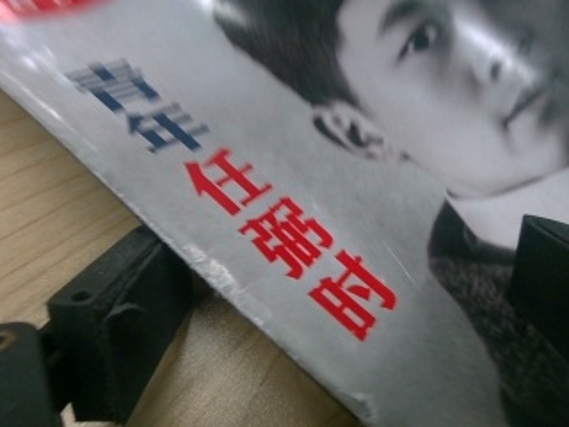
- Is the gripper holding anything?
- Not clearly; a printed cover lies between its fingers
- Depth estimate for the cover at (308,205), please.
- approximately 9.8cm
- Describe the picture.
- A glossy grey book or magazine cover with red and blue Chinese characters and a black-and-white portrait lies on a wood-grain surface, with black gripper fingers at the left and right edges.
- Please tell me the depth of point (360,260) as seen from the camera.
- approximately 9.3cm
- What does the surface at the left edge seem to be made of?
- It seems to be made of light wood, or something with a wood-grain finish.
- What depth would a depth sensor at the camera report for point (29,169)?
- approximately 11.6cm
